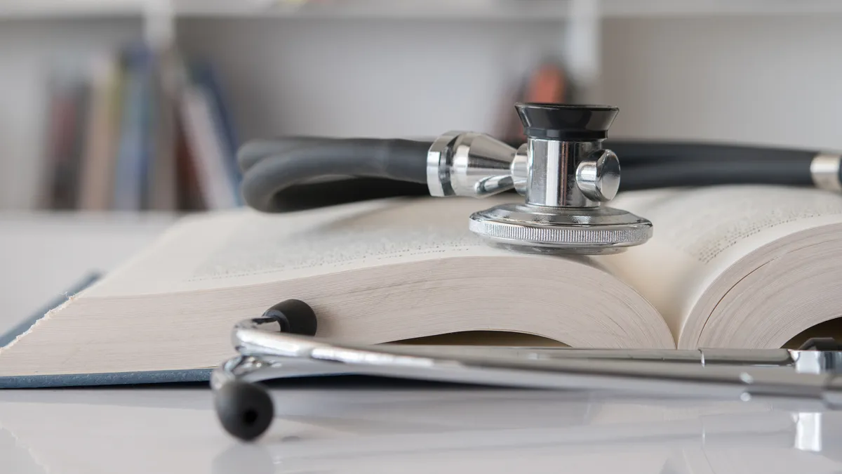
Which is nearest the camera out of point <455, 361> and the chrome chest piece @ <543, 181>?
point <455, 361>
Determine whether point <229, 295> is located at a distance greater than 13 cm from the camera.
yes
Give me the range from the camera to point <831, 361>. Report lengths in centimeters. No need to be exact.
27
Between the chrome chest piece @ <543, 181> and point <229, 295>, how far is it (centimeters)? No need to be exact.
8
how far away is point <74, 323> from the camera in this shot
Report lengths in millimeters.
296
